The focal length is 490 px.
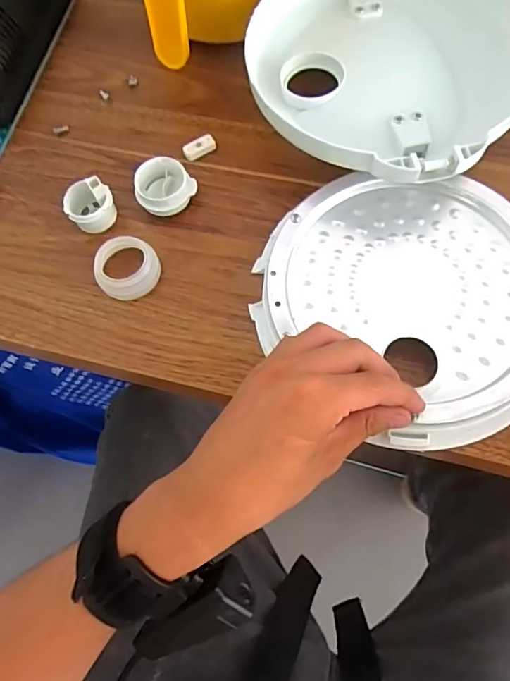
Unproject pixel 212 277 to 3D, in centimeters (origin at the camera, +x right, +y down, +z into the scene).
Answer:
(-3.0, -4.5, 35.1)

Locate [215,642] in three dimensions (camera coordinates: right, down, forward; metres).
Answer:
(-0.032, 0.251, 0.409)

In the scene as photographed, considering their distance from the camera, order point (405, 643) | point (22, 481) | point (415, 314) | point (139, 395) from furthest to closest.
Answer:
point (22, 481)
point (139, 395)
point (405, 643)
point (415, 314)

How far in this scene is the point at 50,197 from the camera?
0.39m

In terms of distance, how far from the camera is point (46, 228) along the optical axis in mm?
378

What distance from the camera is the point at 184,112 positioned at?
414 millimetres

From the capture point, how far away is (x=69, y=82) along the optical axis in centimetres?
43.3

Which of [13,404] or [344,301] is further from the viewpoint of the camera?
[13,404]

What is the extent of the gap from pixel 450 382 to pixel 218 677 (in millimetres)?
296

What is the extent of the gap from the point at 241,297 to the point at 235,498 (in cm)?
14.9

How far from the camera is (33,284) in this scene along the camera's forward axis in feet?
1.17

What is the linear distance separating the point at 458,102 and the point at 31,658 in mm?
455

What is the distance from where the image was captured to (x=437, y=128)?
1.167 feet

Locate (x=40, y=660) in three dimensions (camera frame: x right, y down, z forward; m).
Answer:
(-0.119, 0.177, 0.272)

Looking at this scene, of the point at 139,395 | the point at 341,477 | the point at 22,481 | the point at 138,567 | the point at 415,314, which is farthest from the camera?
the point at 22,481

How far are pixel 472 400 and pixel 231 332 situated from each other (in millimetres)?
157

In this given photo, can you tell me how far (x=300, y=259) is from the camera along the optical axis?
0.34m

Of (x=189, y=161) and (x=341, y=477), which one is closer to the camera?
(x=189, y=161)

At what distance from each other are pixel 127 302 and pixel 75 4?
0.33 m

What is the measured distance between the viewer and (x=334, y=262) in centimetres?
33.7

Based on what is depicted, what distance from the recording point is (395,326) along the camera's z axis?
31.9 centimetres

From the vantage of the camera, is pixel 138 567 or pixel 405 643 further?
pixel 405 643

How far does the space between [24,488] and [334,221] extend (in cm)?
105.6
